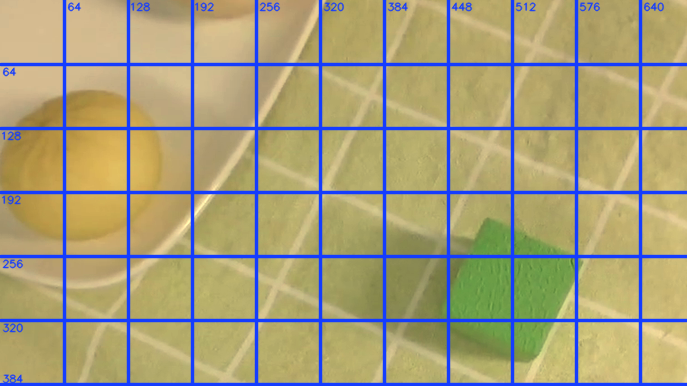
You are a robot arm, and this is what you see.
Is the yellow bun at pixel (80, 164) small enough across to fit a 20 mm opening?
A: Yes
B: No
B
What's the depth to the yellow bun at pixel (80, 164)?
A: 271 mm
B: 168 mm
A
